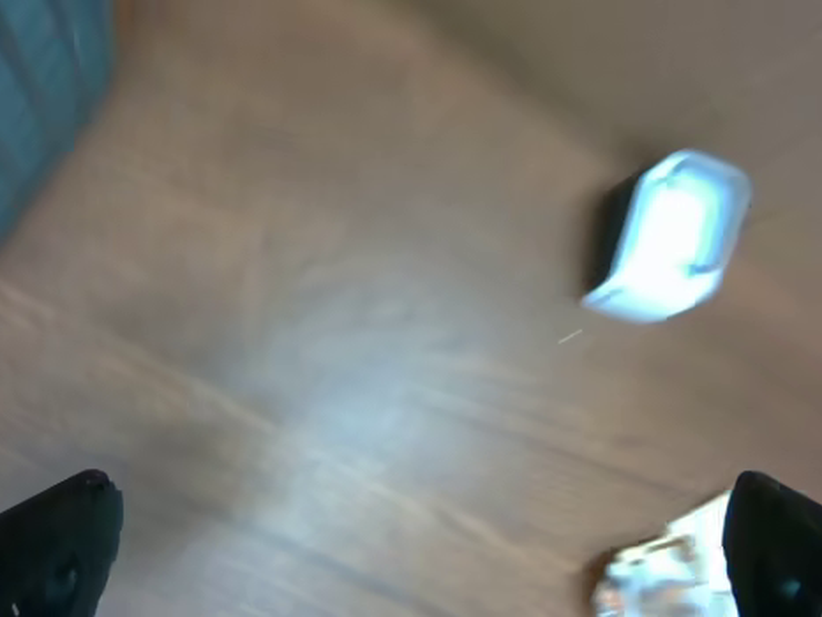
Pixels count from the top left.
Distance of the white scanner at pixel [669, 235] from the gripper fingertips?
44.7 cm
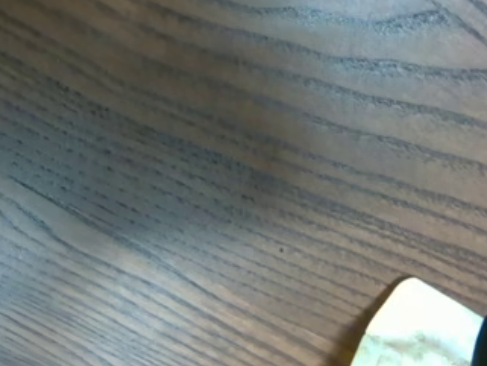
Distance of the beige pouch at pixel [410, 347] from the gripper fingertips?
13.0 cm
